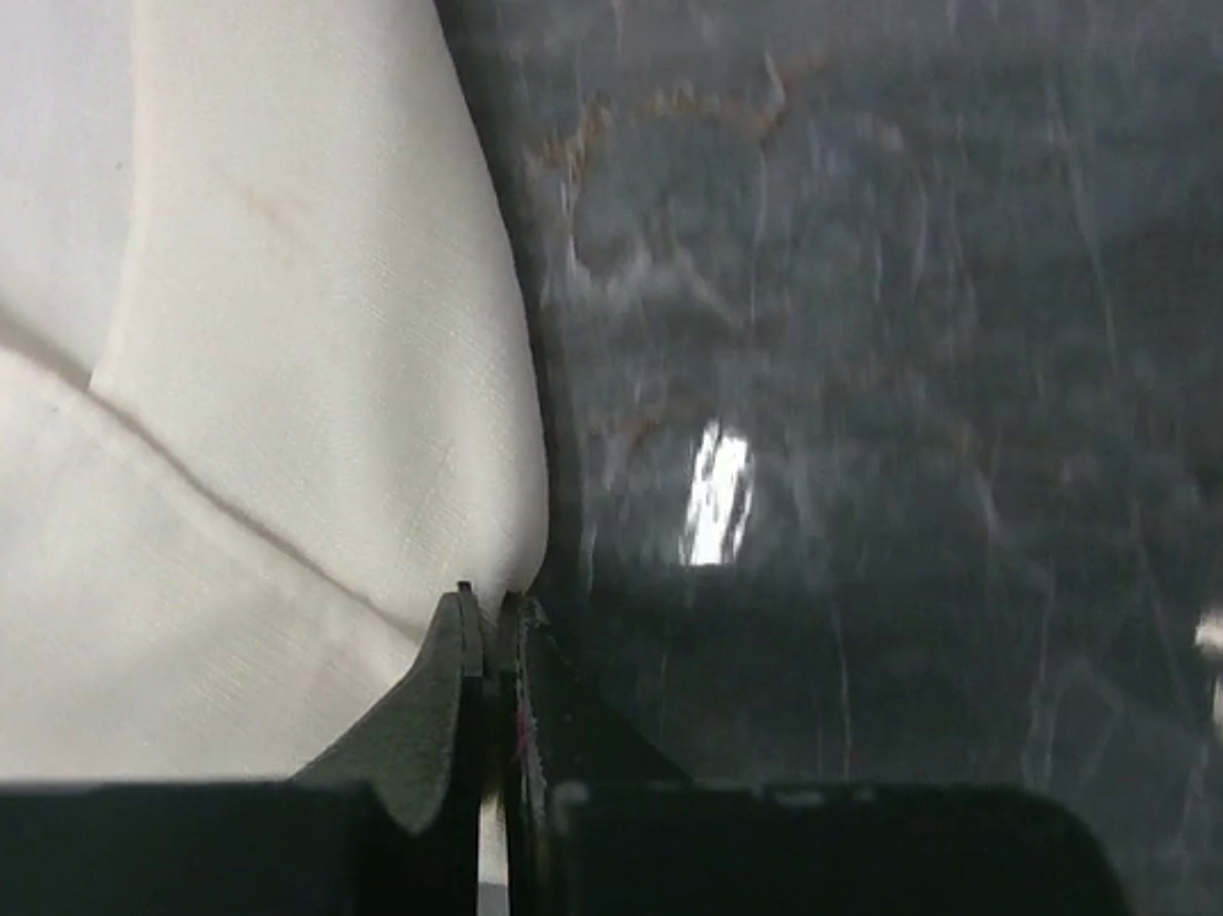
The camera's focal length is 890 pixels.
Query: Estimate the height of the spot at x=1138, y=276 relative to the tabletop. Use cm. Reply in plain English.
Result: Measured up from the tabletop, the spot at x=1138, y=276 is at 0.0cm.
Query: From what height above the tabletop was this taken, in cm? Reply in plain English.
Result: The lens's height over the tabletop is 12.8cm.
